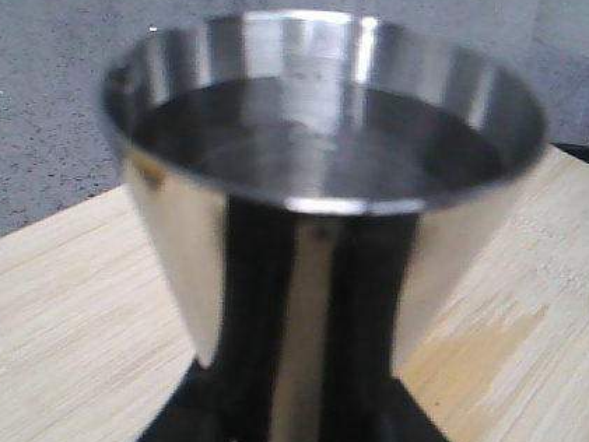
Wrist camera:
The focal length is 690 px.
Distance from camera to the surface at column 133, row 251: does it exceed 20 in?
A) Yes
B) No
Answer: B) No
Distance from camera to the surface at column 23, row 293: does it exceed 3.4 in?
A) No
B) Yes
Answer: B) Yes
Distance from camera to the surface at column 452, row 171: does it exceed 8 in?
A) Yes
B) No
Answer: B) No
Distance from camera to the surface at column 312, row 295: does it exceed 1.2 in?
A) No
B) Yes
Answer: B) Yes
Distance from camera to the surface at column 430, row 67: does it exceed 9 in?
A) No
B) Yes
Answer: A) No
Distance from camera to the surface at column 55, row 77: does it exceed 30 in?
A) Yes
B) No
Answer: B) No
